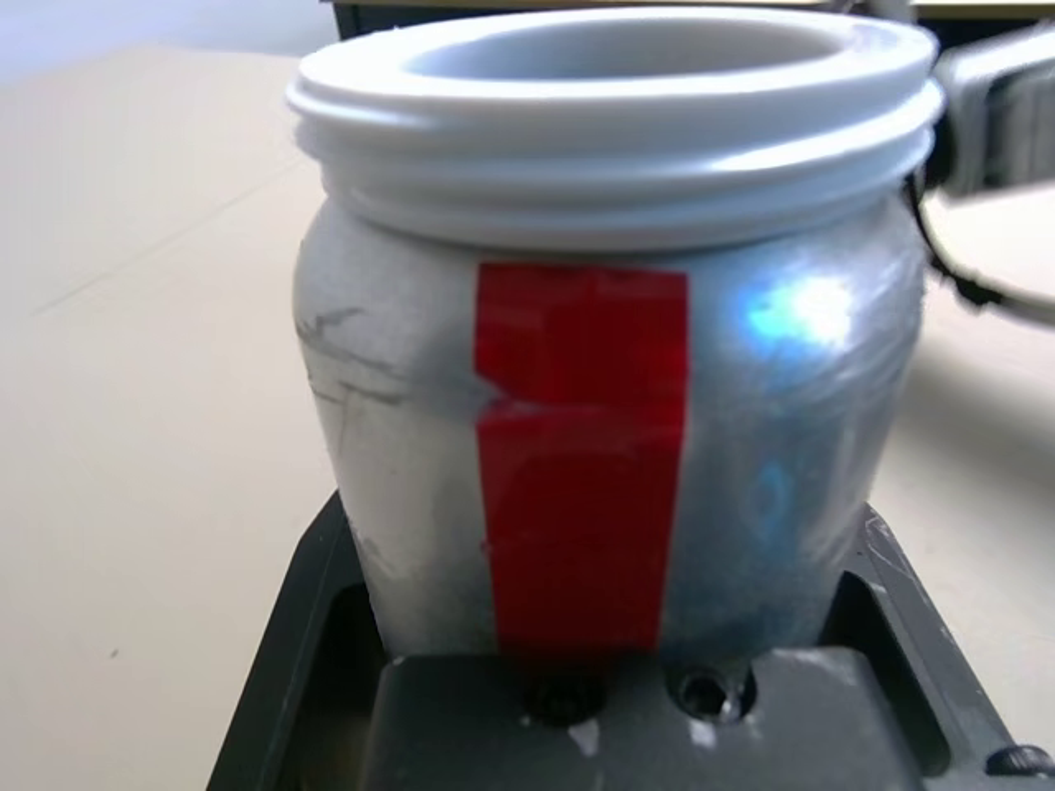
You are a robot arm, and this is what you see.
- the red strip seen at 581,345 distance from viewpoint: 0.053 metres
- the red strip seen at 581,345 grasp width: 0.017 metres
